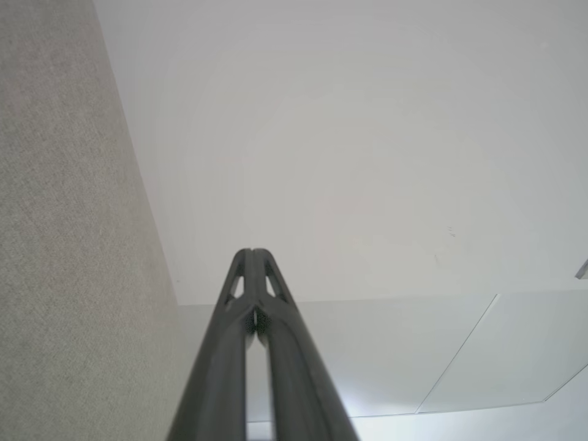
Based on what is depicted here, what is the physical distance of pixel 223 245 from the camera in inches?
28.71

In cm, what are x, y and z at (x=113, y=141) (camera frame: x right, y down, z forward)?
(-19.6, -8.7, 30.2)

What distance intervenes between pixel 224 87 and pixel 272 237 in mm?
354

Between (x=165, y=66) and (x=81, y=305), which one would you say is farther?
(x=165, y=66)

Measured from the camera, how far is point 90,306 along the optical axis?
0.794 ft

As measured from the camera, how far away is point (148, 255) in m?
0.415

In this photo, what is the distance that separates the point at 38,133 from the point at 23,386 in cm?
16.6

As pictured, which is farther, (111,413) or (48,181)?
(111,413)

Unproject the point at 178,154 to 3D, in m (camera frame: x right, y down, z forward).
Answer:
(-0.228, -0.132, 0.569)

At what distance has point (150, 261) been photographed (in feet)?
1.396

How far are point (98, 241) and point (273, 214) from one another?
1.452 ft

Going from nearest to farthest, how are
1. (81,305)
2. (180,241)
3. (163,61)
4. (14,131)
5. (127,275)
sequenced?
1. (14,131)
2. (81,305)
3. (127,275)
4. (163,61)
5. (180,241)

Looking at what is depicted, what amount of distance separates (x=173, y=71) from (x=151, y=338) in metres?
0.424

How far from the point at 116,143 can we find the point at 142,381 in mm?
293

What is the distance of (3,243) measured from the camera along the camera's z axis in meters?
0.151

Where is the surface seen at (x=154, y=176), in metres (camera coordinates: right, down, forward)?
(-0.288, -0.094, 0.591)

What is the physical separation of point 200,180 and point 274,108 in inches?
8.41

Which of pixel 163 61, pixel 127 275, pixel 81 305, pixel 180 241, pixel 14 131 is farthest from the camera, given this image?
pixel 180 241

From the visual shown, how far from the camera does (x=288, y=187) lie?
0.635 meters

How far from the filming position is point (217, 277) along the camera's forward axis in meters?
0.793

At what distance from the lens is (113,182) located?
11.64 inches

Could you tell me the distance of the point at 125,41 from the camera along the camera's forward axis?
437mm

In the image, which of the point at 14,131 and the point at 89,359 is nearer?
the point at 14,131
